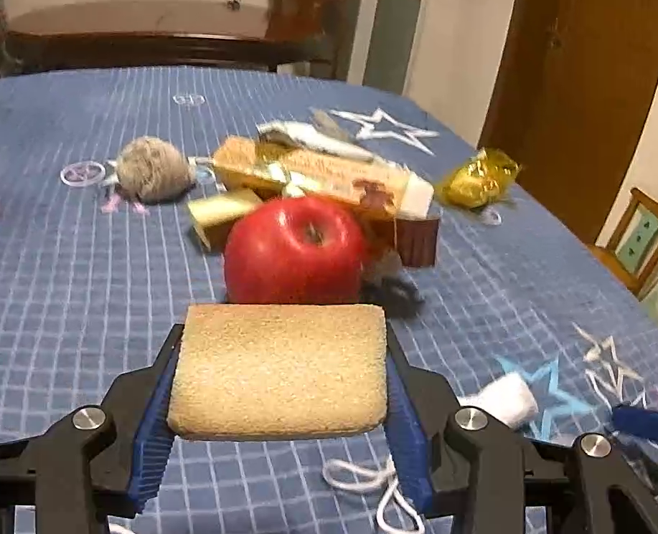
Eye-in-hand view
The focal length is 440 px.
Which object lies further away from the lens, point (336, 203) or the tan sponge seen at (278, 371)?
point (336, 203)

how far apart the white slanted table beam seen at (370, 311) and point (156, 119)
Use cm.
Not in the image.

Compute the depth of point (389, 395) in camera coordinates. Use cm.
9.9

If I drew a straight line from the glossy red apple seen at (294, 253) to point (175, 244), how long would it be? Use cm.
11.1

At which pixel can you see a crinkled gold wrapper, and how far away, in cm?
(473, 179), 39.8 cm

Order the blue checked tablecloth seen at (32, 307) and point (392, 525) by distance to the camera: which is closest?
point (392, 525)

